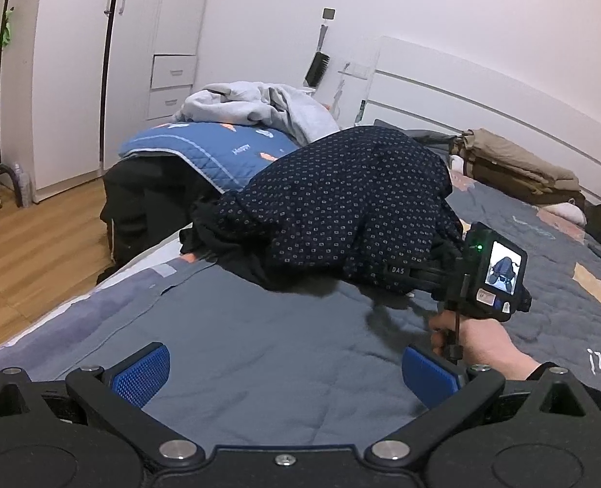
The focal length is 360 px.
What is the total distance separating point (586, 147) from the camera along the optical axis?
1.340m

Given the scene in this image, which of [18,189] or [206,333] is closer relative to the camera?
[206,333]

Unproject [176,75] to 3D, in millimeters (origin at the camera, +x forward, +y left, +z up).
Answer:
(1939, 735, 1022)

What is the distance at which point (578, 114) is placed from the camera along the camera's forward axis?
131.2 cm

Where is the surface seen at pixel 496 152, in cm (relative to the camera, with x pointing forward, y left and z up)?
(126.3, -77.9, 36.9)

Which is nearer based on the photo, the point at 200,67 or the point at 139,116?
the point at 139,116

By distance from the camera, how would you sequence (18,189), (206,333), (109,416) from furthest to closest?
(18,189) > (206,333) > (109,416)

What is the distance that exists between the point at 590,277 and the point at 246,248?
0.977 metres

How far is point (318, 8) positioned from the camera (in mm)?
1677

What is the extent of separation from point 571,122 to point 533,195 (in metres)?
0.550

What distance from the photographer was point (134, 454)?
5.3cm

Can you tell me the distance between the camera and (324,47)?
1756mm

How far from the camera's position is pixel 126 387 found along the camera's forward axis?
0.099 m

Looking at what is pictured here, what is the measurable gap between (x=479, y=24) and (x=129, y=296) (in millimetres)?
1869

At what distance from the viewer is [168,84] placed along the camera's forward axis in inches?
74.96

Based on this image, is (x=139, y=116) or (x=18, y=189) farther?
(x=139, y=116)

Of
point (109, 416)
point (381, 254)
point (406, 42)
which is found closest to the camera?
point (109, 416)

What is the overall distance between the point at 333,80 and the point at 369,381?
5.810ft

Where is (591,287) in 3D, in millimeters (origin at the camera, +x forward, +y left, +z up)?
(752, -800, -109)

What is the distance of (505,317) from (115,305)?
16.85 inches

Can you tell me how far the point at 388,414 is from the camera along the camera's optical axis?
0.335 metres

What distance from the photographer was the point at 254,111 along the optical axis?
923 mm

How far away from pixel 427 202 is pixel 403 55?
1.388 m
